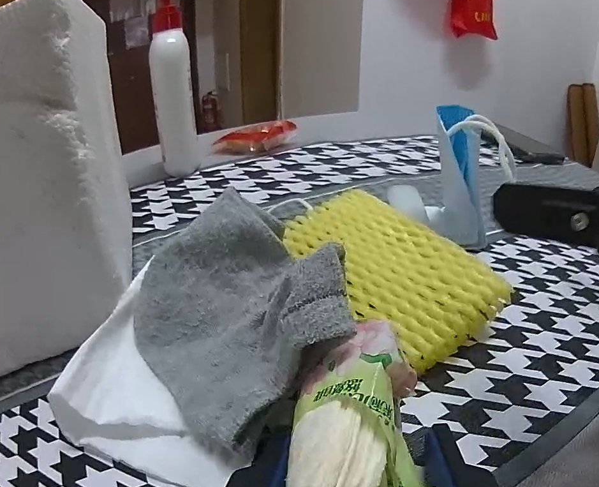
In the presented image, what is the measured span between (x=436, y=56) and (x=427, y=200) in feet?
4.60

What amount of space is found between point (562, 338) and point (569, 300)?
3.7cm

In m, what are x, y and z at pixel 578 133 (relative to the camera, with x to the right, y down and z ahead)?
(1.562, -0.748, 1.822)

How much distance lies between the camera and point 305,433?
0.09m

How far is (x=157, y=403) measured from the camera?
0.439ft

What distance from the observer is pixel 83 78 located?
14.9cm

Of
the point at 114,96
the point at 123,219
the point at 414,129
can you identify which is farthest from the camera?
the point at 114,96

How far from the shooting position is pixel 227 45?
294.2cm

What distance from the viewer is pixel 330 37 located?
1.47 metres

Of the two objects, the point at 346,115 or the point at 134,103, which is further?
the point at 134,103

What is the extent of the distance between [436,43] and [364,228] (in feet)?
4.95

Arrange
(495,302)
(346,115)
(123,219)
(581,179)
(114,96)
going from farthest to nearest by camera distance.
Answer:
(114,96)
(346,115)
(581,179)
(123,219)
(495,302)

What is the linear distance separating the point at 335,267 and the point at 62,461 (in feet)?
0.42

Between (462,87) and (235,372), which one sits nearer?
(235,372)

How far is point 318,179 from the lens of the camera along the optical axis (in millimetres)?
334

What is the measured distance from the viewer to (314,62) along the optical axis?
164.8cm

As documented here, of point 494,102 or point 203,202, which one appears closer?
point 203,202

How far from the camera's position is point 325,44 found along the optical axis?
153.0cm

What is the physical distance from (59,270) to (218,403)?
3.74 inches

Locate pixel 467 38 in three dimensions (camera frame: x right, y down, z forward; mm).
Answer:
(645, -910, 1398)

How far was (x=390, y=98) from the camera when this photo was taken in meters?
1.43

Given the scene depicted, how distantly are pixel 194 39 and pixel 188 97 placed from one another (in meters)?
3.60

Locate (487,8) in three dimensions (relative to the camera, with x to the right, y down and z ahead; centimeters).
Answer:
(67.4, -99.6, 124.7)
